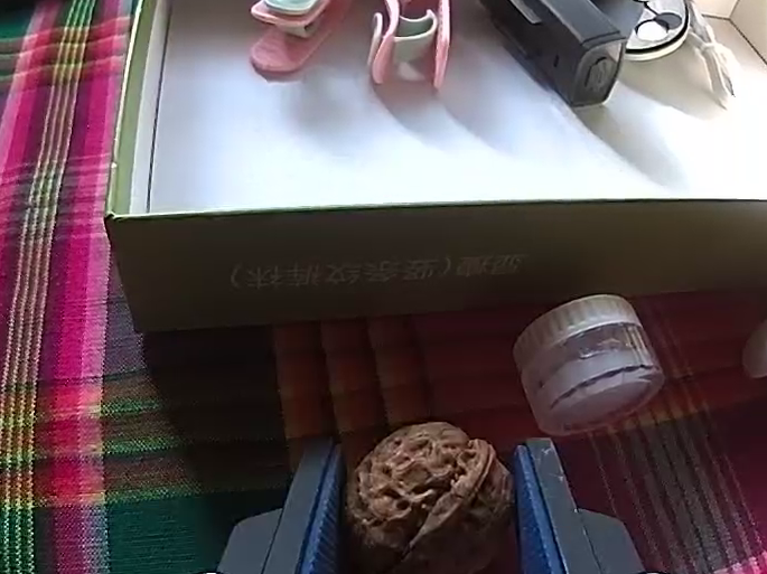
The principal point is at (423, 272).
Report the vector from the camera to the wrinkled brown walnut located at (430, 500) as three numbers in inches, with axes x forward, y left, z up. 4.2, 0.0, -1.3
